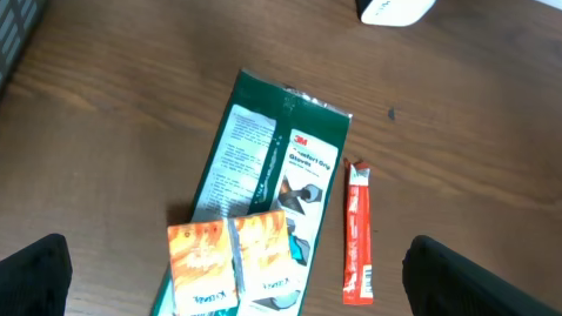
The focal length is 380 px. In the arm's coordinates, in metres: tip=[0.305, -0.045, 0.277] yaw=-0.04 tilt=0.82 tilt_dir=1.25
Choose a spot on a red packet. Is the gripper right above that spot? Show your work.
Red packet: pixel (358, 263)
Spot straight below the gripper: (145, 249)
Offset right in the picture ≈ 0.218 m
Offset up in the picture ≈ -0.013 m
Picture right, in the arm's axes = (cos(yaw), sin(yaw)) = (cos(-0.04), sin(-0.04)) = (0.999, -0.040)
Picture up, in the arm's axes = (-sin(yaw), cos(yaw)) = (0.040, 0.999)
Move = offset right * picture right + offset up * picture up = 0.218 * (0.999, -0.040) + (-0.013) * (0.040, 0.999) = (0.217, -0.022) m
New position = tip + move = (0.305, -0.045) + (0.217, -0.022) = (0.522, -0.067) m
Distance to move = sqrt(0.217^2 + (-0.022)^2) = 0.218 m
Lined up (within 0.02 m)? 0.218 >= 0.02, so no
